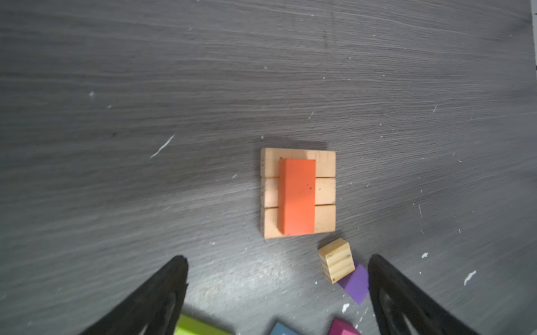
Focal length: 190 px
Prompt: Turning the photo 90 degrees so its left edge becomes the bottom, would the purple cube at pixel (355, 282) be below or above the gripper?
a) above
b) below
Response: a

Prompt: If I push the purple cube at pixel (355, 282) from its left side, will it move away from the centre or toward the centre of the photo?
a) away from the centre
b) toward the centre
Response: a

